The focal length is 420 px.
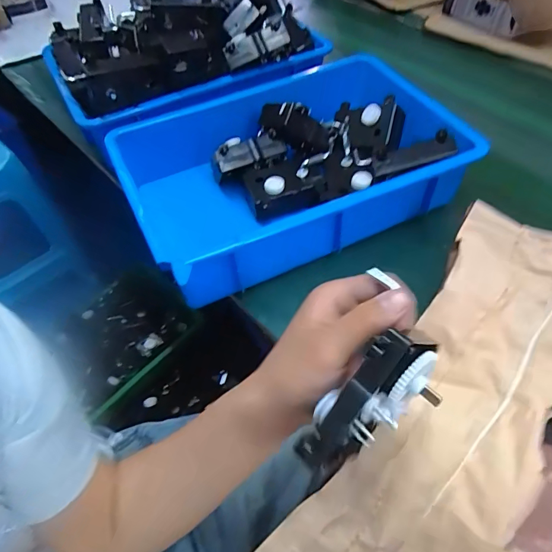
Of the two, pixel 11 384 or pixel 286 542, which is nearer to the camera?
pixel 11 384

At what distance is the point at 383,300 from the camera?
0.260 m

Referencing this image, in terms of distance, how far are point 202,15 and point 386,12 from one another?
0.569m

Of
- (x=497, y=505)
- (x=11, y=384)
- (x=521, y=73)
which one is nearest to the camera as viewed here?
(x=11, y=384)

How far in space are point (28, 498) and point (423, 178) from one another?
18.93 inches

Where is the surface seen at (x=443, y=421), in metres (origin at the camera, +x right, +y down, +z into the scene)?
(0.152, 0.132, 0.381)

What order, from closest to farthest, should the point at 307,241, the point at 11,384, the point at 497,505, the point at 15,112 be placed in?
the point at 11,384
the point at 497,505
the point at 307,241
the point at 15,112

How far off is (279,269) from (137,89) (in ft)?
1.078

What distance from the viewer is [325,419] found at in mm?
261

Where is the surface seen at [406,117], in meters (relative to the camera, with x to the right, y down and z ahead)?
(0.183, -0.222, 0.586)

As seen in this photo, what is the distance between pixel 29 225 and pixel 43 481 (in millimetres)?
1143

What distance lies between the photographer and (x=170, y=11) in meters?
0.635

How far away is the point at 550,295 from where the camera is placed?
41.5cm

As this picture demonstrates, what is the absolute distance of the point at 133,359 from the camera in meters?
1.055

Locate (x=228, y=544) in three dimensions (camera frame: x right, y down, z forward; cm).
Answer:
(-5.2, 29.4, 45.9)

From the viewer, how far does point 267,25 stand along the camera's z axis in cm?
63.7

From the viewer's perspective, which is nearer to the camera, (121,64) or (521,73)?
(121,64)

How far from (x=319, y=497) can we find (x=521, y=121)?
0.686 meters

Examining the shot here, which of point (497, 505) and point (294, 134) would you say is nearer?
point (497, 505)

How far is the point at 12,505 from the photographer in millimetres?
296

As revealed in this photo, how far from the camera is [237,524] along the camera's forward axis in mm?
466

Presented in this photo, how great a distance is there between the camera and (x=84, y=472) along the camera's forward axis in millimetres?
357

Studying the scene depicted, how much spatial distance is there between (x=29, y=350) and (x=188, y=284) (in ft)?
0.544
